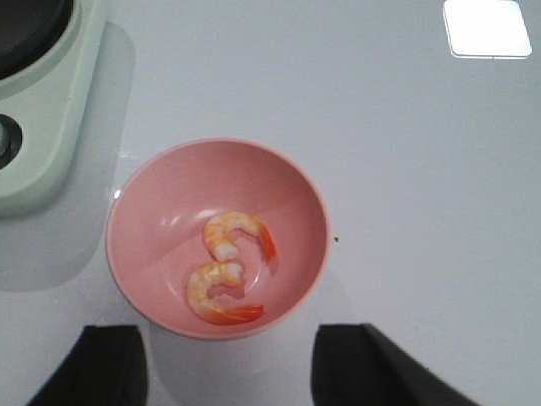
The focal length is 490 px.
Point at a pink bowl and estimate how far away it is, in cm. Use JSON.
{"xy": [201, 179], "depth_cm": 33.9}
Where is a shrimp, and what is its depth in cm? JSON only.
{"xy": [214, 273], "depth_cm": 32.8}
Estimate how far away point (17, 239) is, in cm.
36.7
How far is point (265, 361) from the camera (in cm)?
31.8
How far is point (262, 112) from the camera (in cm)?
41.2
